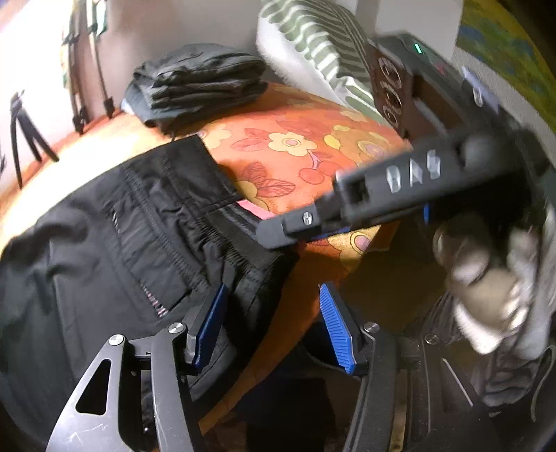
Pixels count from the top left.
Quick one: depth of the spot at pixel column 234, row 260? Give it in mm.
130
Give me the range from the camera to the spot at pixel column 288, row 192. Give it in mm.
211
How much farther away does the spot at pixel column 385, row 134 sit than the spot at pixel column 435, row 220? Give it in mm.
278
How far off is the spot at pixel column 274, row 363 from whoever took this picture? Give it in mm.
115
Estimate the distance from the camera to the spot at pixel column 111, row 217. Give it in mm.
158
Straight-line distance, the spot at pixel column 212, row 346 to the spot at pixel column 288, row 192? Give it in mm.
163
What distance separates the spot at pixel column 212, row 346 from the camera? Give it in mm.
81
